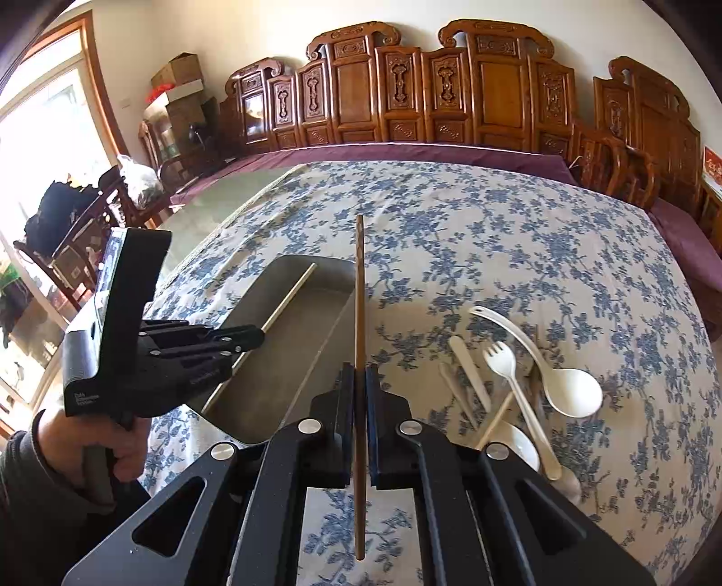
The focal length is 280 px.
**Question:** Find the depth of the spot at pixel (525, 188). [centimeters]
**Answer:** It's about 47.0cm away.

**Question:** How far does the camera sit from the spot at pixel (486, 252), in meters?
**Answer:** 0.351m, roughly.

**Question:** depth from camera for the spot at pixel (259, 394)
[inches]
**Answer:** About 10.3in from the camera.

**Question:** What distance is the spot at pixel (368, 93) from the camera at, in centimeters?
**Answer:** Estimated at 107.0cm.

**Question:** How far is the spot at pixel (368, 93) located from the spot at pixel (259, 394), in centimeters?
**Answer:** approx 139.3cm

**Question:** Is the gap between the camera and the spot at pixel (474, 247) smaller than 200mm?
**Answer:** No

